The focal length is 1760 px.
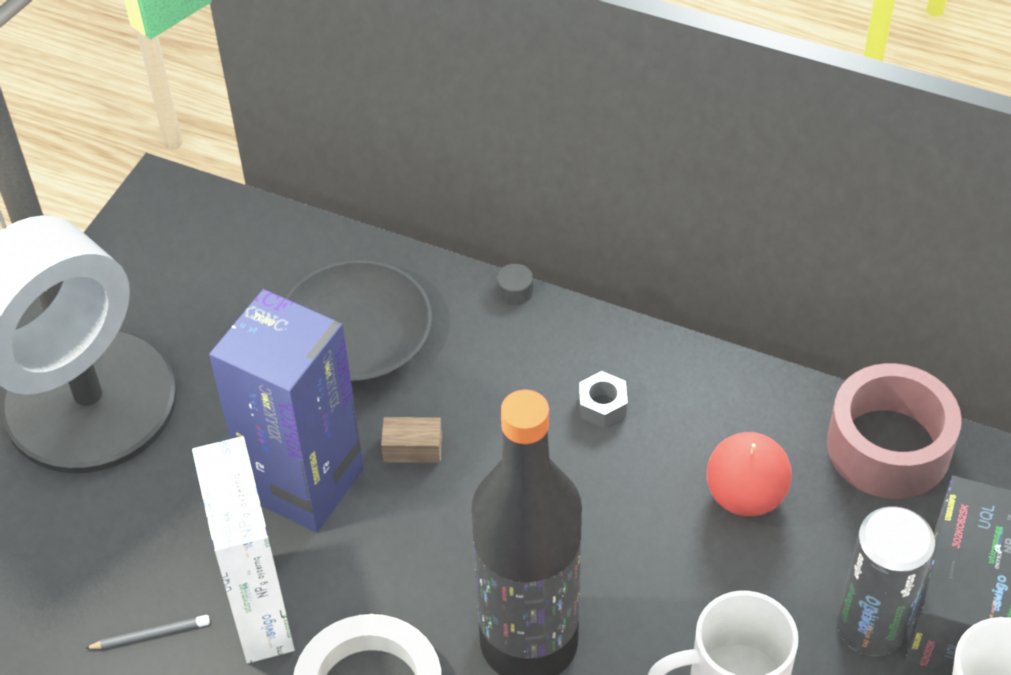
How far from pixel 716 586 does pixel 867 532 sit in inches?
6.61

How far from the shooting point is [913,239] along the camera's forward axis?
1572mm

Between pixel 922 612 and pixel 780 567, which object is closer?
pixel 922 612

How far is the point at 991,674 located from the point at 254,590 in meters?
0.54

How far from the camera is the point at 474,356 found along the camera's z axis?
5.010 ft

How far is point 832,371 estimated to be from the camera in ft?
5.76

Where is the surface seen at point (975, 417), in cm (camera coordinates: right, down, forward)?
(45.8, 7.8, 171.9)

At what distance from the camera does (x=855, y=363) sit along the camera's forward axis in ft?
5.69

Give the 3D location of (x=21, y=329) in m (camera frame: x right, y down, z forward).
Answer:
(-0.336, -0.006, 1.223)

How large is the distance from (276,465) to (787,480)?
400 millimetres

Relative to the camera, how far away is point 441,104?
170.4 cm

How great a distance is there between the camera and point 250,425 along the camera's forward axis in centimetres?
133.9

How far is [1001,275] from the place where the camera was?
1.56 meters

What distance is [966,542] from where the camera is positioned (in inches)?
51.76

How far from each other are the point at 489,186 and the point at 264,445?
50.5cm

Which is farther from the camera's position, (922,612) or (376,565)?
(376,565)

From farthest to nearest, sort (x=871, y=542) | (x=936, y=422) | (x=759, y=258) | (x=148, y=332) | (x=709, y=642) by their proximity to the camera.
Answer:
1. (x=759, y=258)
2. (x=148, y=332)
3. (x=936, y=422)
4. (x=709, y=642)
5. (x=871, y=542)
